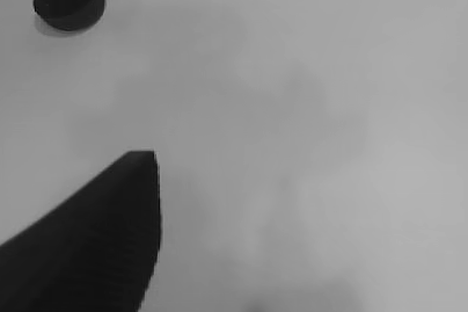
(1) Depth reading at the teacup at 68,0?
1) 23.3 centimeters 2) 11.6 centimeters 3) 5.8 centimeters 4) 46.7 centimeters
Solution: 4
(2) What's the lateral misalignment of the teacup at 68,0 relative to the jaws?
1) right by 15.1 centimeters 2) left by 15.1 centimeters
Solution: 2
